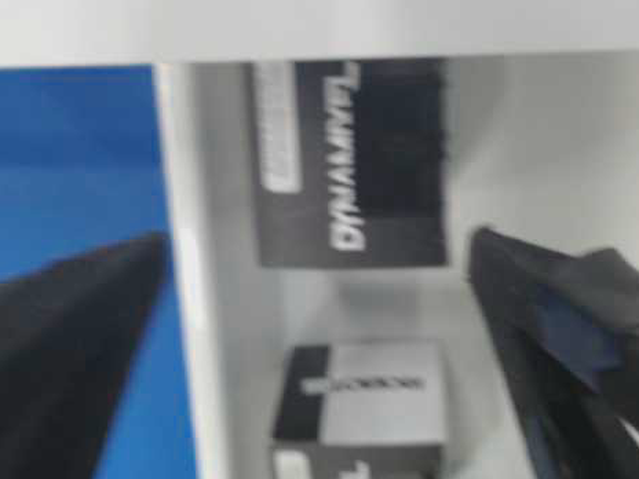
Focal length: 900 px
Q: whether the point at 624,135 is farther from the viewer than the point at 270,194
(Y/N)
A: Y
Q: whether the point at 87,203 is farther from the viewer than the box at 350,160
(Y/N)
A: Y
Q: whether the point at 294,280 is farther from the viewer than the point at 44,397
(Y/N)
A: Y
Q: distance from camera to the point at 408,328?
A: 27.8 cm
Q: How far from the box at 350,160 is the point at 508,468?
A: 14.1 cm
